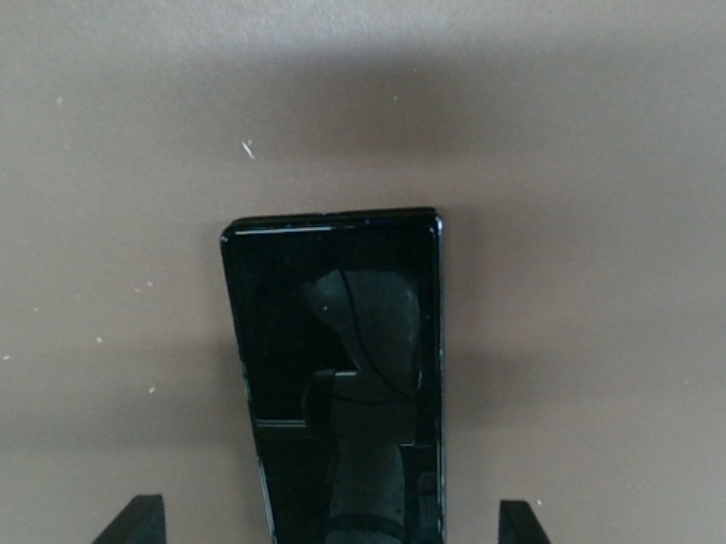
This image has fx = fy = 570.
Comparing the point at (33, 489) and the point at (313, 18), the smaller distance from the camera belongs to the point at (313, 18).
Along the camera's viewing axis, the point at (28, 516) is 9 inches out.
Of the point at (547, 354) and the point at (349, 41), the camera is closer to the point at (349, 41).
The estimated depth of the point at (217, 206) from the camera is 7 inches.
